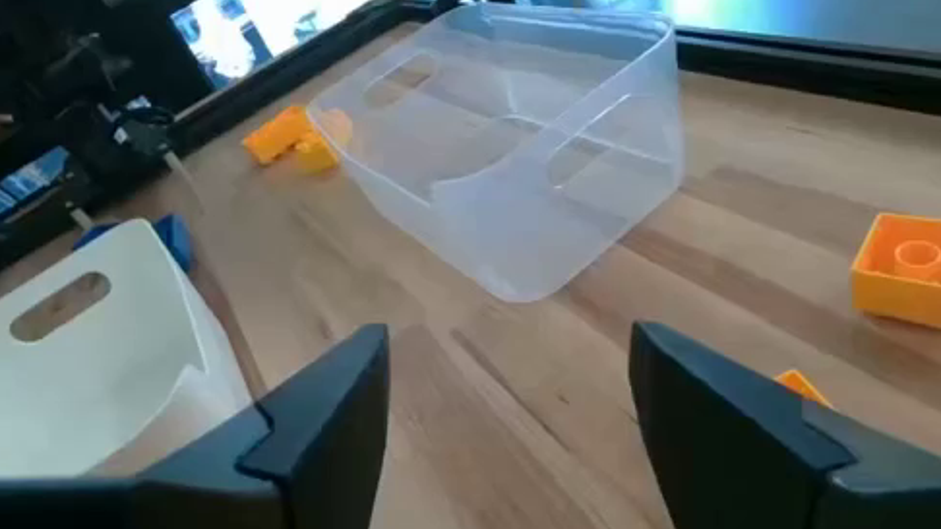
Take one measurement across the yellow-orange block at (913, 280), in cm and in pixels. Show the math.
Real size ≈ 3.7 cm
Endpoints: (905, 320), (927, 218)
Size in pixels = sqrt((927 - 905)^2 + (320 - 218)^2) = 104 px
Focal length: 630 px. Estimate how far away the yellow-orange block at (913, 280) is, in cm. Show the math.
Distance from the camera = focal length * real size / size in pixels = 630 * 3.7 / 104 = 22.4 cm
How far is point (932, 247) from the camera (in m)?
0.211
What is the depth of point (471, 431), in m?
0.256
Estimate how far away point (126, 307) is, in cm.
37.2
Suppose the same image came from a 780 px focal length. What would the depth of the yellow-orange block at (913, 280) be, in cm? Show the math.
Distance from the camera = focal length * real size / size in pixels = 780 * 3.7 / 104 = 27.8 cm
